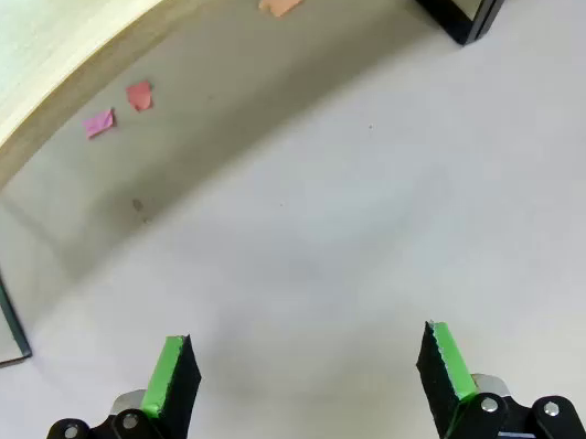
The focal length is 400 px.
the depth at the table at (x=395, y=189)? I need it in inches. Approx. 9.2 inches
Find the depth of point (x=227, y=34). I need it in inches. Approx. 10.2 inches
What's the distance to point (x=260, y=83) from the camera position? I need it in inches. Approx. 9.9 inches
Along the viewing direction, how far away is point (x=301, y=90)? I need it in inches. Approx. 9.7 inches
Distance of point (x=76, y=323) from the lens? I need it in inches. Approx. 9.9 inches
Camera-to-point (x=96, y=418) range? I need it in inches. Approx. 9.6 inches
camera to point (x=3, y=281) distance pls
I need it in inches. Approx. 10.5 inches
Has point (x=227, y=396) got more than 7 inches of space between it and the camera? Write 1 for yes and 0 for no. 1
